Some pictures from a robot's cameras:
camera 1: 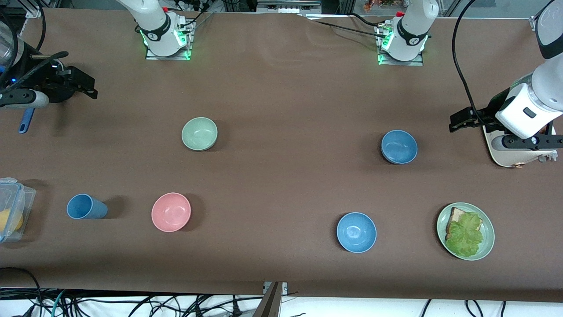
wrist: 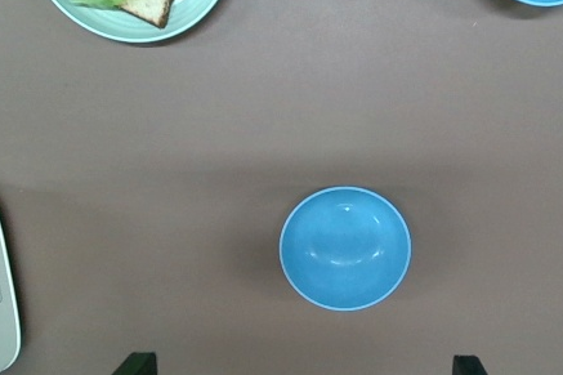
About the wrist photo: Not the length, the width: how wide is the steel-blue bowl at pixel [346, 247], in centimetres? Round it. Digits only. 14
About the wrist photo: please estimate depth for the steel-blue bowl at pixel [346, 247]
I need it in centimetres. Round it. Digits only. 55
